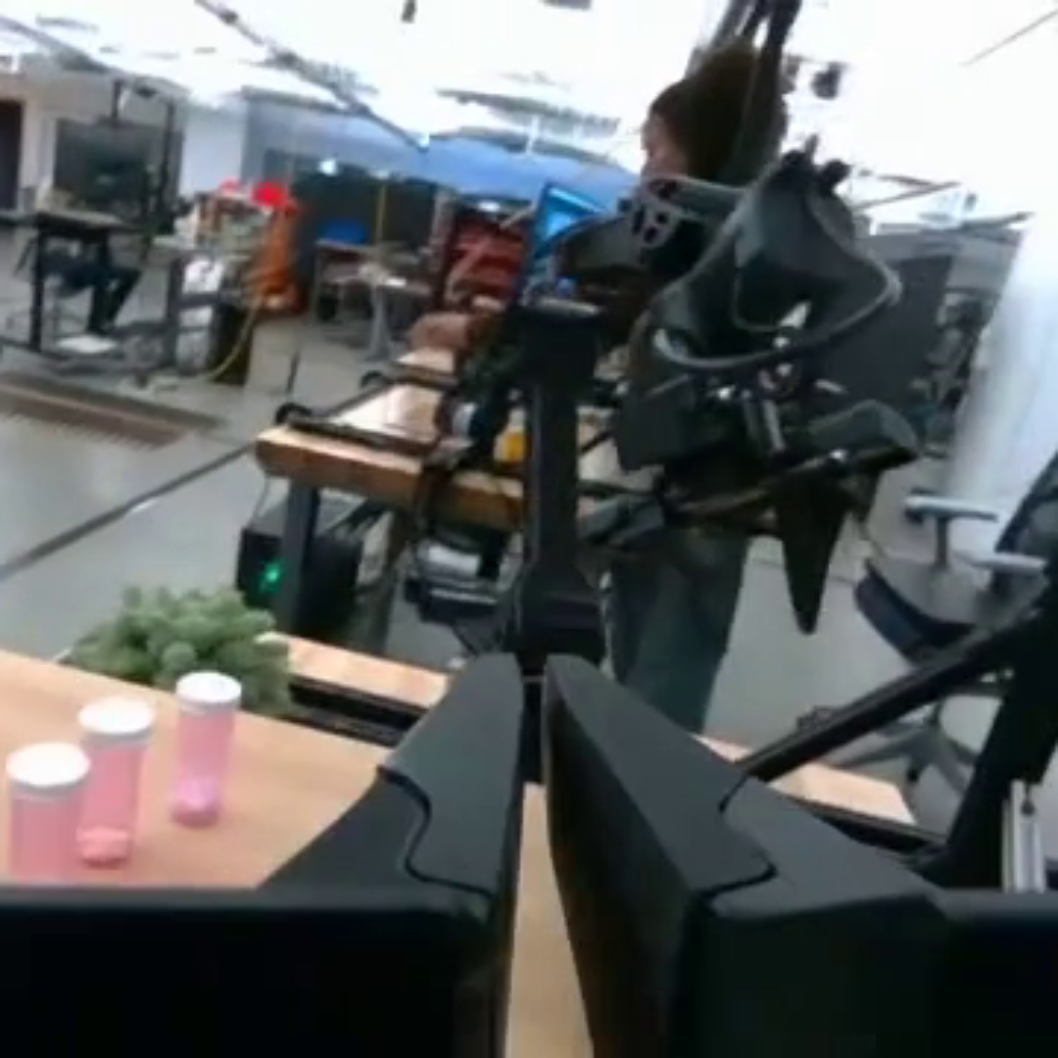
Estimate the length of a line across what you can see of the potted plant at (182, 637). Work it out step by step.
Actual size ≈ 12.2 cm
Edges: (110, 620), (287, 662)
Size in the image = √((287 - 110)² + (662 - 620)²) = 182 px
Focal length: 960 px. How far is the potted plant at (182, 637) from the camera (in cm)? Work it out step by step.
Distance = focal length × actual size / size in the image = 960 × 12.2 / 182 = 64.4 cm
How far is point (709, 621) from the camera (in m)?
0.853
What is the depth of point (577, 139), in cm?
499.3
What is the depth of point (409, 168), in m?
5.165
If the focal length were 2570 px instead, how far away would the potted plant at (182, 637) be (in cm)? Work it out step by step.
Distance = focal length × actual size / size in the image = 2570 × 12.2 / 182 = 172.3 cm
